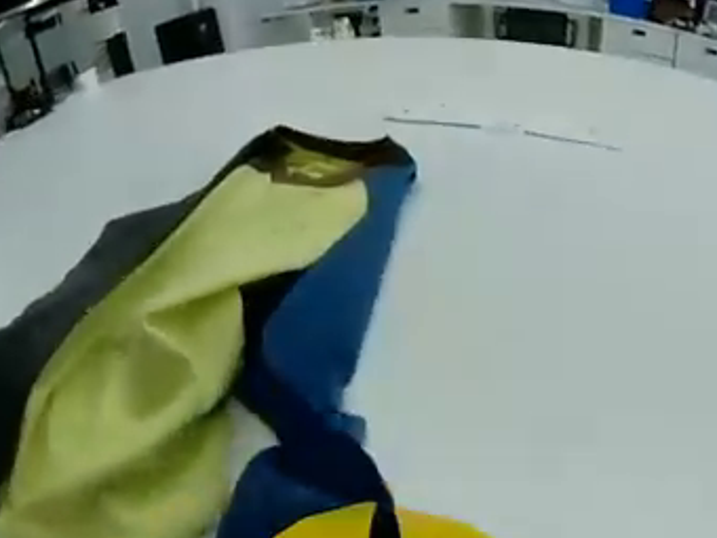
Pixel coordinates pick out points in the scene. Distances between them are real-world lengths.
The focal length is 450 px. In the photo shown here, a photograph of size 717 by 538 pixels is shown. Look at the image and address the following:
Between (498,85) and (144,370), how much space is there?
2.045ft

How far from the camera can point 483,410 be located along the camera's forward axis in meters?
0.207

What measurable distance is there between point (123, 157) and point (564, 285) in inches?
24.36

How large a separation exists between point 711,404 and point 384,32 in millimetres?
2443

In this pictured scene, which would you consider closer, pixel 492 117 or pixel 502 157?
pixel 502 157

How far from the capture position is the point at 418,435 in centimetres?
20.1

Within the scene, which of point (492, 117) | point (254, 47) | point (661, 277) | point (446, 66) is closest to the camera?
point (661, 277)

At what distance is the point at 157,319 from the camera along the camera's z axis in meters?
0.205

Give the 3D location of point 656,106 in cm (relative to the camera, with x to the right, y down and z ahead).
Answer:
(45.4, -26.7, 54.8)

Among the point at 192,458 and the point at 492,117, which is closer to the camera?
the point at 192,458

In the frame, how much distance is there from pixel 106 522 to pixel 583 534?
21.4cm

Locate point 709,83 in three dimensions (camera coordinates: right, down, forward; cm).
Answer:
(75.0, -43.5, 69.0)

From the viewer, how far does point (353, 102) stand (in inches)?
23.91

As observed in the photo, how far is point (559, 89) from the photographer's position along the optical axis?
0.602m

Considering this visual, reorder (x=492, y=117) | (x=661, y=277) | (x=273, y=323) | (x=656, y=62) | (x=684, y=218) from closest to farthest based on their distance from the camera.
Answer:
(x=273, y=323), (x=661, y=277), (x=684, y=218), (x=492, y=117), (x=656, y=62)

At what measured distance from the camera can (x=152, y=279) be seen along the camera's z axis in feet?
0.960

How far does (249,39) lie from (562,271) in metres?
2.966

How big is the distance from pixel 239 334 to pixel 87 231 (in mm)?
322

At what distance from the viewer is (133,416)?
8.24 inches

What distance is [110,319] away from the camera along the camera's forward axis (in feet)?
0.848

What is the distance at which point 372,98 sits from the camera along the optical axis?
2.019 feet

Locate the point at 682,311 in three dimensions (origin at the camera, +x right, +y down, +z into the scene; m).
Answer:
(0.211, 0.023, 0.235)

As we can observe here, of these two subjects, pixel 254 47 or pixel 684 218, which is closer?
pixel 684 218
